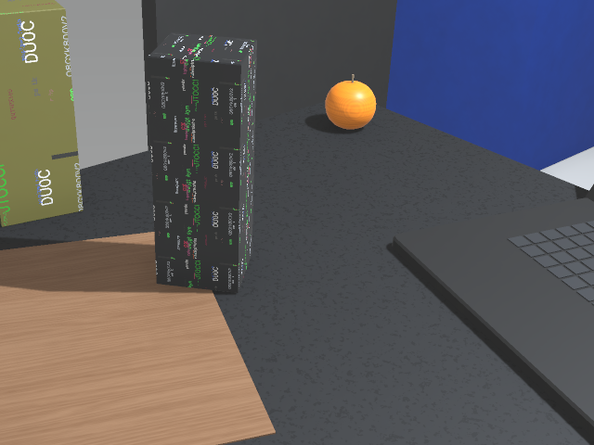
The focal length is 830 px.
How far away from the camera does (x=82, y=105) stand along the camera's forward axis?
9.471 ft

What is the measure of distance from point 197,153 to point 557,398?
0.32 m

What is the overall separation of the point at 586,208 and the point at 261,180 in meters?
0.34

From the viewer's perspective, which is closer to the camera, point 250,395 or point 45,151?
point 250,395

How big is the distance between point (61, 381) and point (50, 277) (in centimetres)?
14.0

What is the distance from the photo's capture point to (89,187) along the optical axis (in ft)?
2.80

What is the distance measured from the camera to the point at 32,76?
726mm

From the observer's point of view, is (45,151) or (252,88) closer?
(252,88)

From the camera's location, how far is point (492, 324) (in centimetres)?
65.3

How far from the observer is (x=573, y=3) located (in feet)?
7.61

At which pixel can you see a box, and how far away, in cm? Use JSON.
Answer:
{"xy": [202, 158], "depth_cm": 63.8}

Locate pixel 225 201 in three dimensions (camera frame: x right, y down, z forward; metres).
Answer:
(-0.056, -0.017, 0.653)

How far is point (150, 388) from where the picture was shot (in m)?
0.58

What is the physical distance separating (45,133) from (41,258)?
0.12 meters

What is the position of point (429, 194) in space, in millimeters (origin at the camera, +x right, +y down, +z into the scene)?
(141, -30, 878)

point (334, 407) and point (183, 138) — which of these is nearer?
point (334, 407)

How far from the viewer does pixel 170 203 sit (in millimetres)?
660

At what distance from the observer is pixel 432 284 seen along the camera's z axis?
2.350ft
